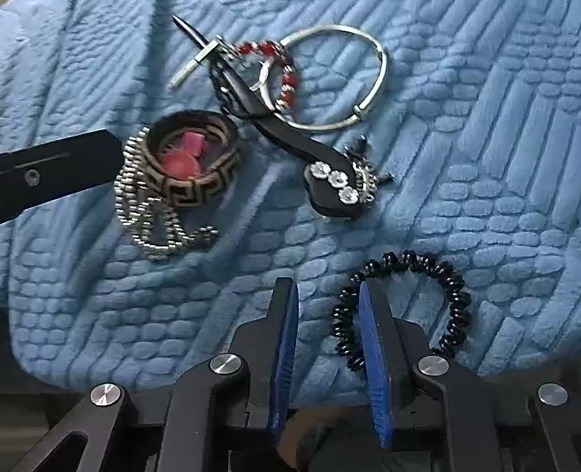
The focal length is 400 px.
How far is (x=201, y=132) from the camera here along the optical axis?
0.180 metres

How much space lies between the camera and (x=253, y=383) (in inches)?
3.10

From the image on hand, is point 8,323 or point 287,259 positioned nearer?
point 287,259

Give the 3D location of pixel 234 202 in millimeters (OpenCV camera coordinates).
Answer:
(-25, -14, 173)

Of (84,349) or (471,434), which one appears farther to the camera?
(84,349)

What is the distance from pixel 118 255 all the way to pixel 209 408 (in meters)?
0.134

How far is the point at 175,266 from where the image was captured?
172 millimetres

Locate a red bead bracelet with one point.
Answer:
(279, 66)

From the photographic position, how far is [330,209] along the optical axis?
0.497 ft

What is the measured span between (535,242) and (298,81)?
0.442ft

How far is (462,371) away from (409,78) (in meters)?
0.144

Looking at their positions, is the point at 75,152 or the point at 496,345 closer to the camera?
the point at 75,152

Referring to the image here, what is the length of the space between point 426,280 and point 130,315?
0.132 meters

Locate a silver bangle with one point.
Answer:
[333, 77]

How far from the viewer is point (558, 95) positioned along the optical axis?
15.2 centimetres

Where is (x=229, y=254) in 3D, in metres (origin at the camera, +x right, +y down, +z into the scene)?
(-0.026, 0.008, 0.169)

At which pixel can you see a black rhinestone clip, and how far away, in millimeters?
(330, 182), 152 millimeters

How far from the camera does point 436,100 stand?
0.166 m

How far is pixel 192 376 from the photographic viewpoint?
7.8 cm

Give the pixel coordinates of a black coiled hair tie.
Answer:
(417, 273)

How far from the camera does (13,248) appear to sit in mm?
204
